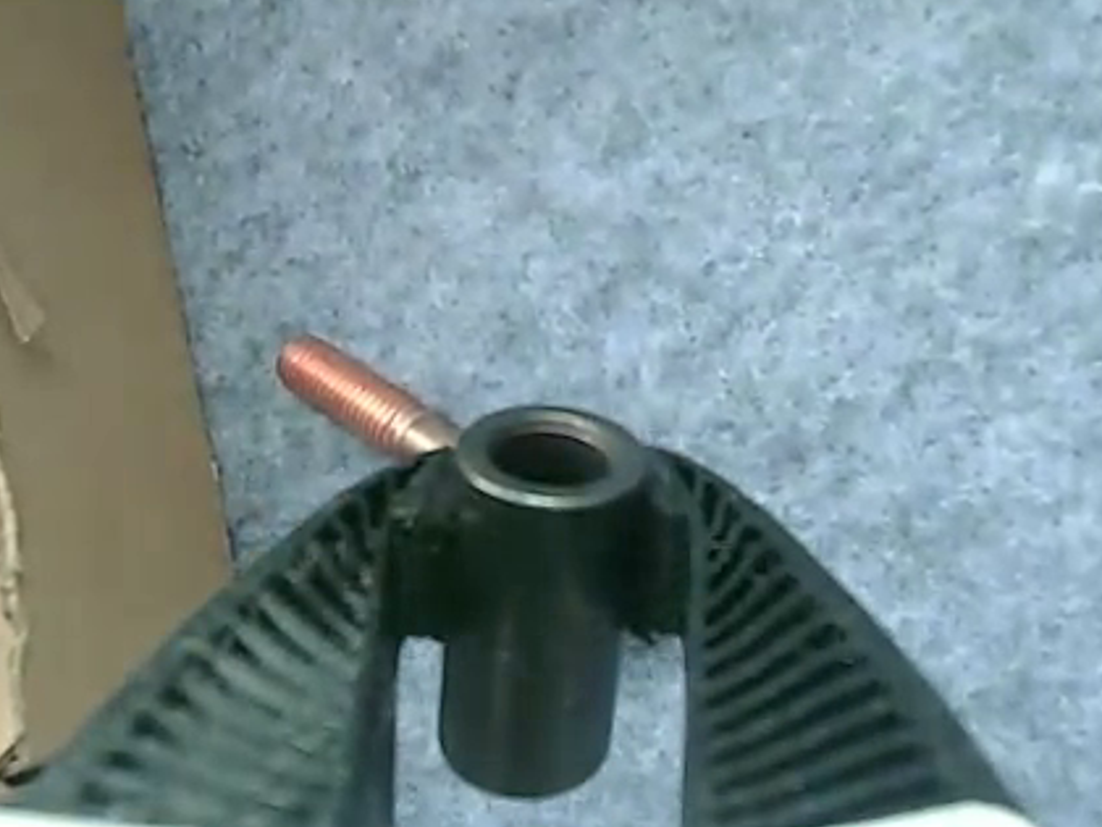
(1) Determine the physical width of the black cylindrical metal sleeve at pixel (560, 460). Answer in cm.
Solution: About 1.6 centimetres
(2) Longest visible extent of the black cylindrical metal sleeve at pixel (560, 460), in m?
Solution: About 0.039 metres
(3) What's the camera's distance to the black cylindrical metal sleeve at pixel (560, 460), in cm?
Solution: About 12.1 centimetres
